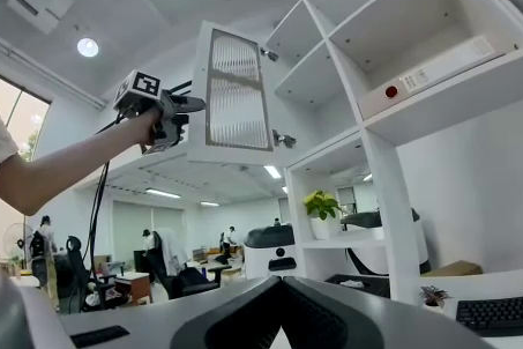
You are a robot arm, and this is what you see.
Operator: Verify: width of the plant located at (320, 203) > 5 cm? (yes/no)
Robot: yes
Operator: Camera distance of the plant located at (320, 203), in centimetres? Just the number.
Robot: 52.3
